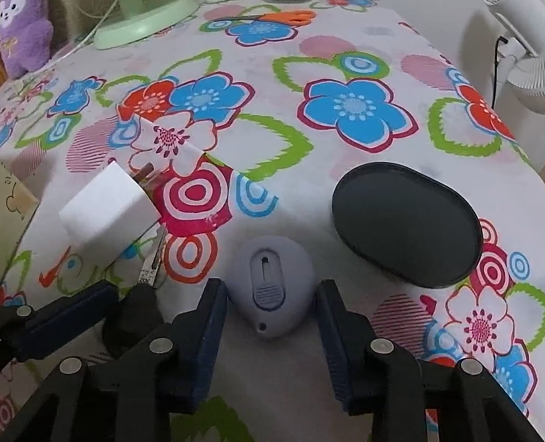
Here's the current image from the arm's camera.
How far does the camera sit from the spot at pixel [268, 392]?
4.2 in.
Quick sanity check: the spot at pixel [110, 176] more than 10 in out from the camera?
No.
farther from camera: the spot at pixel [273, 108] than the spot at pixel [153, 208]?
Yes.
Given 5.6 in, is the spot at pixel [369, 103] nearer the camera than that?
No.
